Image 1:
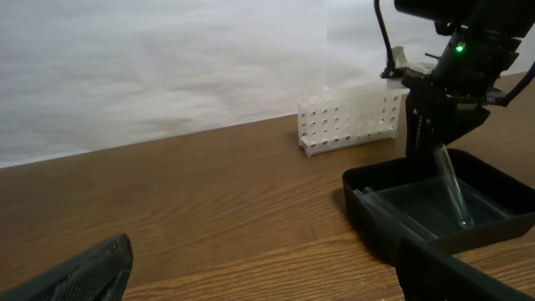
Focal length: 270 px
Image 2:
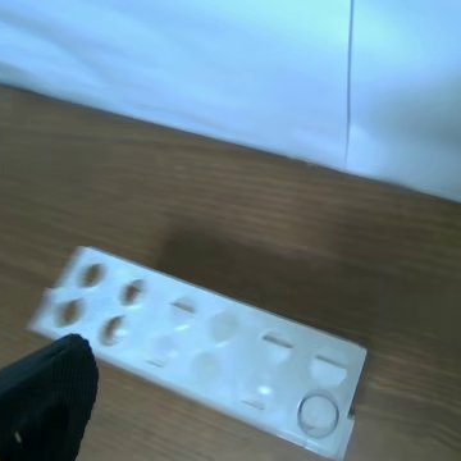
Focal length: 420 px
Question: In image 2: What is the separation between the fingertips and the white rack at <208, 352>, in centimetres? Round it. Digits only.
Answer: 13

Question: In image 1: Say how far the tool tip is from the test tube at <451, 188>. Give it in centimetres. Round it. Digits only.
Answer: 32

